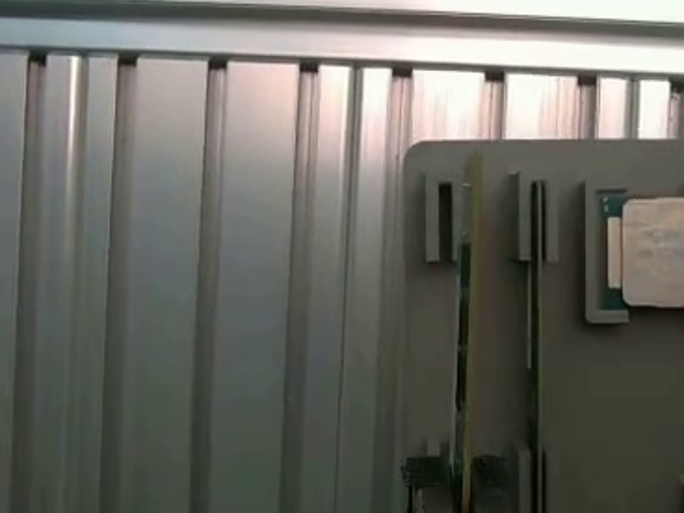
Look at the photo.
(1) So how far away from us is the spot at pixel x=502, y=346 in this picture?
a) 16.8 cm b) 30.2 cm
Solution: b
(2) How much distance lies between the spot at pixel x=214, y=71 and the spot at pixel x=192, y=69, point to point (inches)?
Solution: 0.4 in
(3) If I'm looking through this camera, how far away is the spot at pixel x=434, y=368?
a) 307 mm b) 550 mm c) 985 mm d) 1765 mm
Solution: a
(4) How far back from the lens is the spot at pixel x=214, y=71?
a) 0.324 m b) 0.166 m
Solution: a
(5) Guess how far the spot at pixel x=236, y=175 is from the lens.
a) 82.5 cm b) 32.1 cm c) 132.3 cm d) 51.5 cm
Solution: b
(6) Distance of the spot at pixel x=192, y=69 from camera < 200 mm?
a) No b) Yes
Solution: a
